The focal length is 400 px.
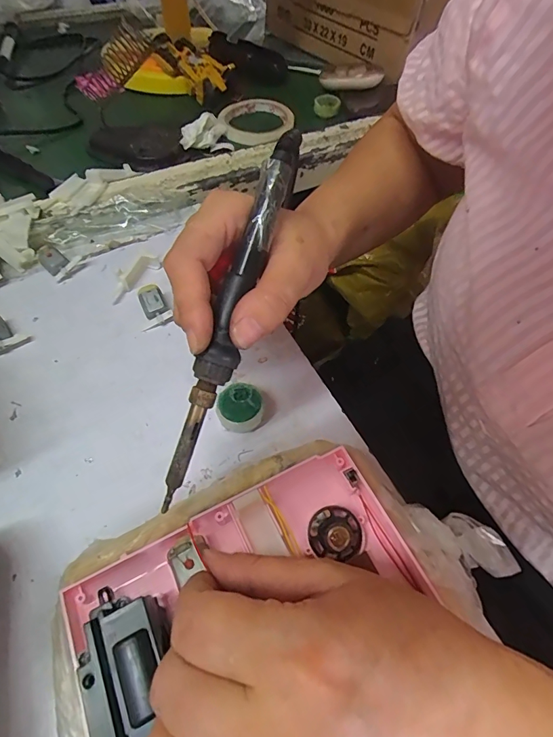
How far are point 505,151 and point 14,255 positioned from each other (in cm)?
37.5

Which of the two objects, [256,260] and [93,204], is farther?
[93,204]

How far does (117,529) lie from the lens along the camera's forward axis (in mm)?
249

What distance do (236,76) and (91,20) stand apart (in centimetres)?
36.4

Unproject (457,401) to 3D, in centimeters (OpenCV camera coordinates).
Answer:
(11.5, 2.0, 26.7)

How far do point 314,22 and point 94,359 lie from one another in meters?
0.624

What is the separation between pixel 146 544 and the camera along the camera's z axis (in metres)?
0.209

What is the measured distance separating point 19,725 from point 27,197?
0.381 meters

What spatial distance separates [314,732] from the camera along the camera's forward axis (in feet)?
0.392

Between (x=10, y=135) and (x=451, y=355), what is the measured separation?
53.0cm

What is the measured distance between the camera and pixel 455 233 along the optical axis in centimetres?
25.5

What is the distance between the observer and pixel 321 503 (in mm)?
234

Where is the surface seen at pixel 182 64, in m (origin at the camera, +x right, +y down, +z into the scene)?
(-0.123, -0.399, 0.501)

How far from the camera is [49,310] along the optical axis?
332mm

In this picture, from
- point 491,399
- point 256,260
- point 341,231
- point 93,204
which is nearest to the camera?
point 256,260

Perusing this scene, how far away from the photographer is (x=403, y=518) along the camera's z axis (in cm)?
22.7

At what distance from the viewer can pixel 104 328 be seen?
0.325 metres

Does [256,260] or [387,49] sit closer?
[256,260]

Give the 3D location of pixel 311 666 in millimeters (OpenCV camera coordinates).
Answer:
(10, 87, 125)

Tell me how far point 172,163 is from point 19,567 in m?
0.394

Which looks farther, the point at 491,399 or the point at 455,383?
the point at 455,383

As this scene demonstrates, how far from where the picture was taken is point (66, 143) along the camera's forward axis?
0.464 meters

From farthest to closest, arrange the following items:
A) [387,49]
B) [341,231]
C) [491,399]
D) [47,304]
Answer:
[387,49] → [47,304] → [341,231] → [491,399]
